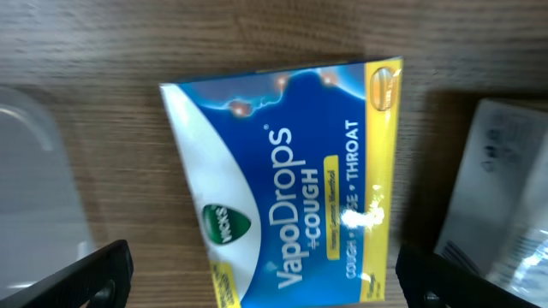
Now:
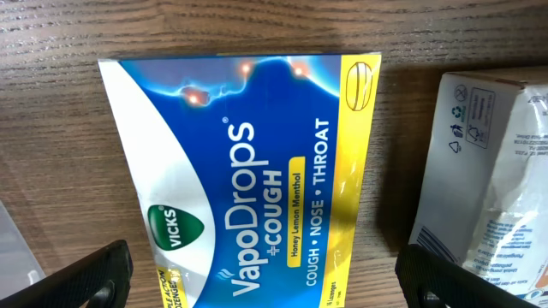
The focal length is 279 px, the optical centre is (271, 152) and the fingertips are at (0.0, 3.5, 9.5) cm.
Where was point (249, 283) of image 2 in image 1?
[293, 275]
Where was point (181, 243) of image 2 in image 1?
[231, 238]
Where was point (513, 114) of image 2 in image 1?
[546, 139]
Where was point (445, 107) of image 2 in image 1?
[481, 129]
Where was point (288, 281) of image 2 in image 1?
[329, 274]
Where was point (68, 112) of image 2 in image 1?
[143, 102]
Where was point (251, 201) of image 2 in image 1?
[292, 197]
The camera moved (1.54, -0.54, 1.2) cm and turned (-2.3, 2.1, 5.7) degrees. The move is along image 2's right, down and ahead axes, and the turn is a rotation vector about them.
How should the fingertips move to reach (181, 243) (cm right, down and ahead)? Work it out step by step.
Match in image 1: (231, 238)
Lens distortion: small
Corrected for the turn = (231, 238) rotated by (2.3, -2.1, -5.7) degrees = (229, 230)
Parallax in x = 229 - 181 = 48 px
Pixels from centre = 229 - 271 = -42 px
Depth = (focal length * move right - pixels from centre * move ahead) / parallax = (279 * 1.54 - (-42) * 1.2) / 48 = (429.66 - (-50.4)) / 48 = 480.06 / 48 = 10.0 cm
Right of the camera = (x - centre x) * depth / focal length = (181 - 271) * 10.0 / 279 = -3.2 cm
Down from the camera = (y - centre y) * depth / focal length = (243 - 152) * 10.0 / 279 = 3.3 cm
From the fingertips = (right, down, depth) - fingertips = (-3.2, 3.3, 10.0) - (0.0, 3.5, 9.5) = (-3.2, -0.2, 0.5) cm
Would closing now pinch that exact spot? maybe
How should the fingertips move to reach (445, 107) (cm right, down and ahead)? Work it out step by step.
Match in image 1: (481, 129)
Lens distortion: small
Corrected for the turn = (481, 129) rotated by (2.3, -2.1, -5.7) degrees = (463, 99)
Parallax in x = 463 - 445 = 18 px
Pixels from centre = 463 - 271 = 192 px
Depth = (focal length * move right - pixels from centre * move ahead) / parallax = (279 * 1.54 - 192 * 1.2) / 18 = (429.66 - 230.4) / 18 = 199.26 / 18 = 11.1 cm
Right of the camera = (x - centre x) * depth / focal length = (445 - 271) * 11.1 / 279 = 6.9 cm
Down from the camera = (y - centre y) * depth / focal length = (107 - 152) * 11.1 / 279 = -1.8 cm
From the fingertips = (right, down, depth) - fingertips = (6.9, -1.8, 11.1) - (0.0, 3.5, 9.5) = (6.9, -5.3, 1.6) cm
Would closing now pinch that exact spot? no
